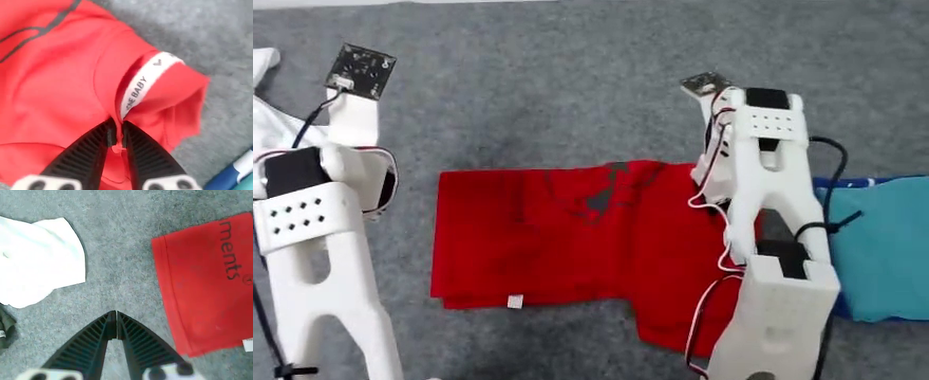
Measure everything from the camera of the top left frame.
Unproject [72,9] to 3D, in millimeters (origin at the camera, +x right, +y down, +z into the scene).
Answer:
(-36, -52, 109)

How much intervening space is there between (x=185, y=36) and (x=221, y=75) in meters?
0.04

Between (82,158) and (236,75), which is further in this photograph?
(236,75)

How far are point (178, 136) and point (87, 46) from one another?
9.4 cm

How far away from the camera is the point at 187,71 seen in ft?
0.37

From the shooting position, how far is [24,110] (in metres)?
0.14

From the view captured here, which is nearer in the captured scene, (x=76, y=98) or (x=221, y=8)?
(x=221, y=8)

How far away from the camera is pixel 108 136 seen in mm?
117

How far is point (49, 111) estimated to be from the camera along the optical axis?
14.1cm

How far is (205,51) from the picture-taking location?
117 millimetres

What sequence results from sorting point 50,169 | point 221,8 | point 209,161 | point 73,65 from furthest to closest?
point 209,161
point 73,65
point 221,8
point 50,169

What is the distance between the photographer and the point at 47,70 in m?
0.13

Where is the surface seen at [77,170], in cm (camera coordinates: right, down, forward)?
(-2.5, 3.5, 8.3)

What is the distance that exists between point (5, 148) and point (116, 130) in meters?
0.11

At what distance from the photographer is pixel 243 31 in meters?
0.11

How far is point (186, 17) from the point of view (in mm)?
108

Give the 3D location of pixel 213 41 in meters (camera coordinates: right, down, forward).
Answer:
(0.052, -0.034, 0.114)

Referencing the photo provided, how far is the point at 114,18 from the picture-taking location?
0.11 m

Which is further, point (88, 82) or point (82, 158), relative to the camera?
point (88, 82)

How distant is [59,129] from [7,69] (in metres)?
0.06

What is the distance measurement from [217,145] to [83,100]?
0.12 metres

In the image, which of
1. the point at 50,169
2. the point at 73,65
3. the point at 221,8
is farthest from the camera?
the point at 73,65

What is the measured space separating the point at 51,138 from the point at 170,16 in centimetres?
13.0
